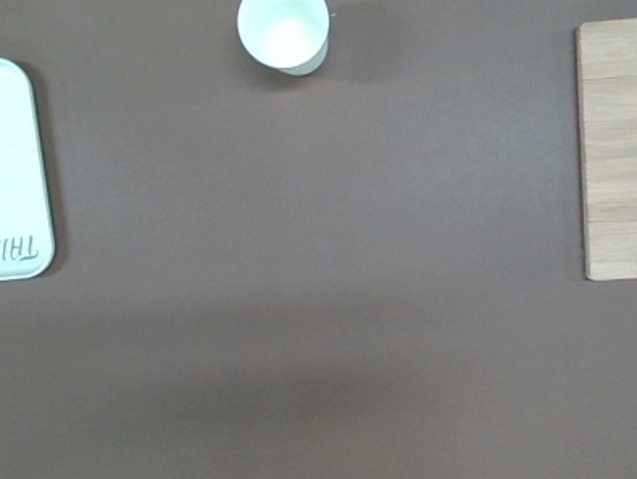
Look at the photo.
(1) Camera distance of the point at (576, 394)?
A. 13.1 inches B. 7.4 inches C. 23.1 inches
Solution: C. 23.1 inches
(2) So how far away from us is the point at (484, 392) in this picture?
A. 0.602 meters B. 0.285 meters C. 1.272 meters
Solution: A. 0.602 meters
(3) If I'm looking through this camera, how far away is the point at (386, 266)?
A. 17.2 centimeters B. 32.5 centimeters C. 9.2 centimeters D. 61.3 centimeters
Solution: D. 61.3 centimeters
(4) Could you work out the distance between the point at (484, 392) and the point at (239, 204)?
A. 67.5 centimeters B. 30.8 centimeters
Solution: B. 30.8 centimeters
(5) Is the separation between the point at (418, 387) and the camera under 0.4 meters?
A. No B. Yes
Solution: A. No
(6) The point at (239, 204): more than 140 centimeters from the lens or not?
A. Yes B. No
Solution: B. No
